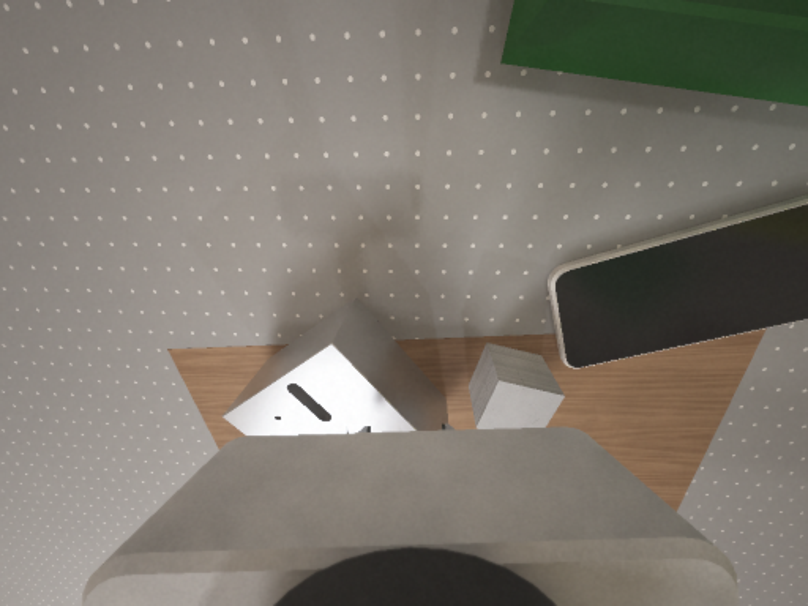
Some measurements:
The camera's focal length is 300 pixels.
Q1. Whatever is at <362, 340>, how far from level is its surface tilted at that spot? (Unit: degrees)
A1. 90

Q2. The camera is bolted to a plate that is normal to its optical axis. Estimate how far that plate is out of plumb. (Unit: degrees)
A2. 64

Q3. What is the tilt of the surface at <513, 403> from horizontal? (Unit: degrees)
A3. 0

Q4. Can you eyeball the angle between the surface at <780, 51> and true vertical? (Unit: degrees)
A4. 0

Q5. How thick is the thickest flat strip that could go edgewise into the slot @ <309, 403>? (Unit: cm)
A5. 0.9

